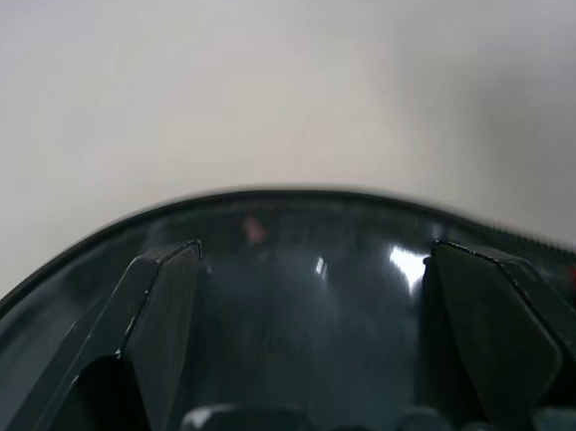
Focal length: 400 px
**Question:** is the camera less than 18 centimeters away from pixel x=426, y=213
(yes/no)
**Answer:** yes

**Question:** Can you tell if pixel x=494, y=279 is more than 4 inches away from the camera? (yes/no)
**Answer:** no

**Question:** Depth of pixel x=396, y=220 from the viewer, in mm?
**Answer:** 110 millimeters

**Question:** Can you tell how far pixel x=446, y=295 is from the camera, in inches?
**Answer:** 3.6 inches

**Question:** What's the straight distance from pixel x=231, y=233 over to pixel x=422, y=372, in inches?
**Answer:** 2.4 inches

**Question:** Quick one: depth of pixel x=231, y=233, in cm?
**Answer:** 11.2 centimeters

